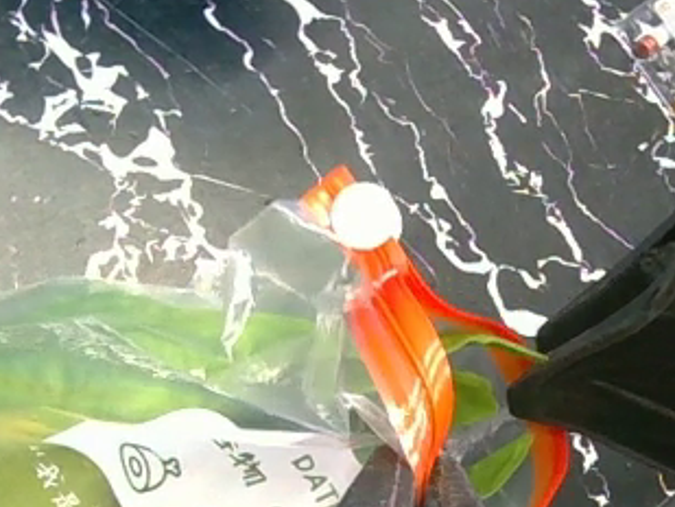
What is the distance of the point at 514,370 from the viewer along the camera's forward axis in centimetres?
30.4

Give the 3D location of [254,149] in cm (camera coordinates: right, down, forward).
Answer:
(-3.3, -4.1, 39.8)

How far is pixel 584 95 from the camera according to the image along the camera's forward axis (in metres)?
0.471

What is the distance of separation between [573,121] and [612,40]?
0.058 meters

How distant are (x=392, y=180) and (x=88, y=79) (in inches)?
5.05

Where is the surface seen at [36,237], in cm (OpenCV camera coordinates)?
(-10.8, -0.5, 35.6)

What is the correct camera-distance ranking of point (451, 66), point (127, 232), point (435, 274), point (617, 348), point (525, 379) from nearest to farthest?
point (617, 348) → point (525, 379) → point (127, 232) → point (435, 274) → point (451, 66)

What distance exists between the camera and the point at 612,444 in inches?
11.44

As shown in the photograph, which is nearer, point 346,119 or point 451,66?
point 346,119

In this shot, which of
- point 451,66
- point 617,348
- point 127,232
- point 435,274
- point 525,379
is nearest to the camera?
point 617,348

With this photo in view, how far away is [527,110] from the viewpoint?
1.493ft

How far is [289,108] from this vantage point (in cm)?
41.0

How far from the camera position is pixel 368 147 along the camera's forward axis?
417 mm

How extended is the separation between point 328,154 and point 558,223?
115 mm

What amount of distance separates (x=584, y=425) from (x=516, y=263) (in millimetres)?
144

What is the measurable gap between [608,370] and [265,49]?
0.705 ft

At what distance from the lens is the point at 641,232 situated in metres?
0.458

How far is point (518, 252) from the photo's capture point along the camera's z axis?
0.428 metres

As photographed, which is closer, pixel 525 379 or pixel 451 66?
pixel 525 379

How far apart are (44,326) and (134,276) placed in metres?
0.045

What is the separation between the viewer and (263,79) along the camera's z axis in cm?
40.9

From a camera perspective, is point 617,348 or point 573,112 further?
point 573,112

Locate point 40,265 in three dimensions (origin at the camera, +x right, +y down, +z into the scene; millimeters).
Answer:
(-106, 5, 354)
